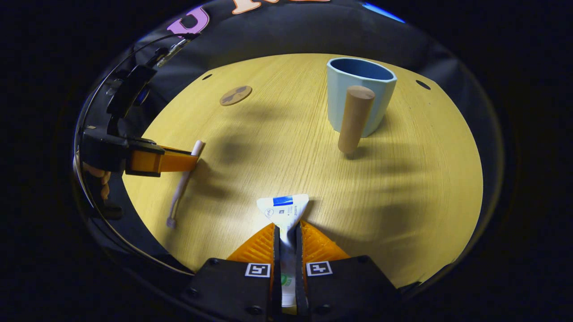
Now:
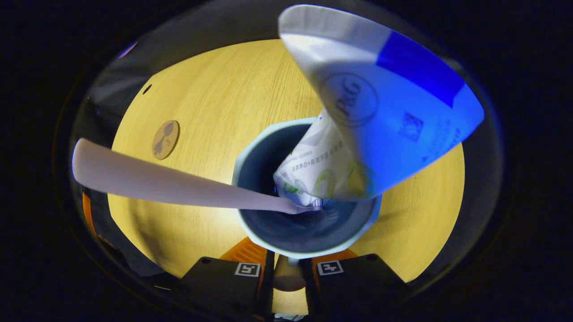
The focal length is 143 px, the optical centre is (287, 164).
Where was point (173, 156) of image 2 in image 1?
[242, 102]
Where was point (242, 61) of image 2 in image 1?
[299, 62]
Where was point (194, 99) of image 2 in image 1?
[264, 77]
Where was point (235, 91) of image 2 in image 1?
[298, 74]
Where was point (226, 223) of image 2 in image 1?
[285, 136]
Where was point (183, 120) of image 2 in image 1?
[255, 86]
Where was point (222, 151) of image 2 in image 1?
[291, 97]
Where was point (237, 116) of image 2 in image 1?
[302, 84]
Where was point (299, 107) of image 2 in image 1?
hidden
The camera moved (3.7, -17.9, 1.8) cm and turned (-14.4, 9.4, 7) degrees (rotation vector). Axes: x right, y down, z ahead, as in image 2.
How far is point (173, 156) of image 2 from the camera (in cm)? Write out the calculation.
Match in image 1: (242, 102)
Lens distortion: too large to triangulate
Depth: about 18.7 cm
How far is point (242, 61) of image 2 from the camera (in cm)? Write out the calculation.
Match in image 1: (299, 62)
Lens distortion: too large to triangulate
Depth: about 21.7 cm
